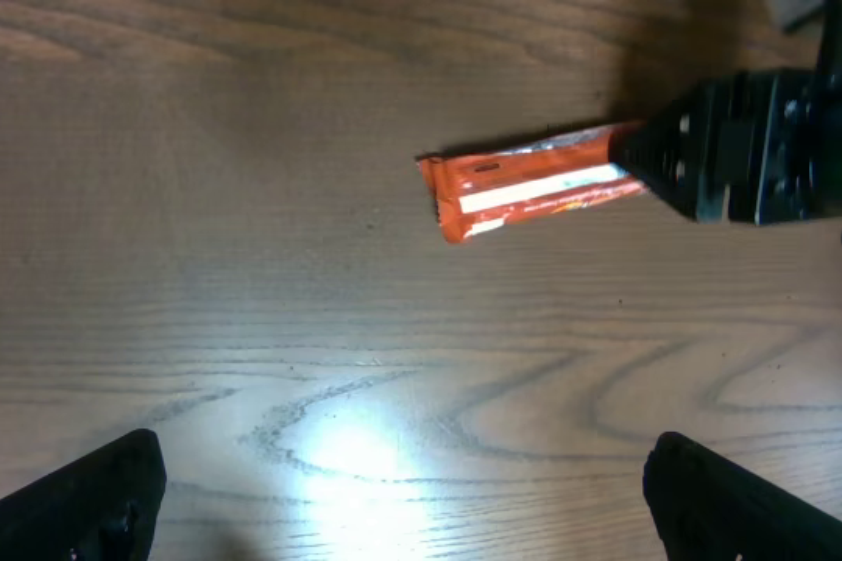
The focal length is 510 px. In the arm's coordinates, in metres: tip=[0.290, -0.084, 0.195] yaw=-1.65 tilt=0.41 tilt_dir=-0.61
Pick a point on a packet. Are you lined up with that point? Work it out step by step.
Packet: pixel (551, 176)
Spot straight below the gripper: (323, 301)
Gap right in the image ≈ 0.134 m
Gap up in the image ≈ 0.075 m
Image right, in the arm's axes = (cos(yaw), sin(yaw)) = (cos(-1.65), sin(-1.65)) = (-0.079, -0.997)
Image up, in the arm's axes = (-sin(yaw), cos(yaw)) = (0.997, -0.079)
Move = gap right · image right + gap up · image up = 0.134 · (-0.079, -0.997) + 0.075 · (0.997, -0.079) = (0.064, -0.140) m
Target = tip + move = (0.290, -0.084) + (0.064, -0.140) = (0.354, -0.224) m
Length of the move = √(0.064² + (-0.140)²) = 0.154 m
Lined up (within 0.02 m)? 0.154 ≥ 0.02, so no
